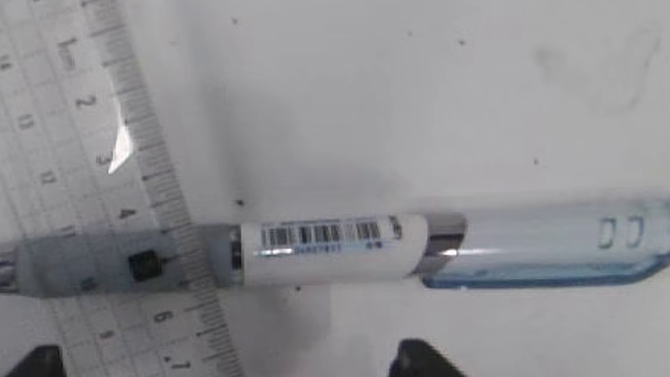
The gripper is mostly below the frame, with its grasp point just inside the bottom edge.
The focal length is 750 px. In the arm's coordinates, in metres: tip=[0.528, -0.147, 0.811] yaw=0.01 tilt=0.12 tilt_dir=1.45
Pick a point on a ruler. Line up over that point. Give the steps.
Ruler: pixel (109, 222)
Where the gripper would land: (221, 319)
Offset right in the picture ≈ -0.020 m
Offset up in the picture ≈ 0.018 m
Picture right, in the arm's axes = (cos(yaw), sin(yaw)) = (cos(0.01), sin(0.01)) = (1.000, 0.010)
Picture up, in the arm's axes = (-sin(yaw), cos(yaw)) = (-0.010, 1.000)
Move = offset right × picture right + offset up × picture up = -0.020 × (1.000, 0.010) + 0.018 × (-0.010, 1.000) = (-0.020, 0.018) m
Goal = tip + move = (0.528, -0.147) + (-0.020, 0.018) = (0.508, -0.129) m
Distance to move = √((-0.020)² + 0.018²) = 0.027 m
Lined up before moving (within 0.02 m)? 0.027 ≥ 0.02, so no
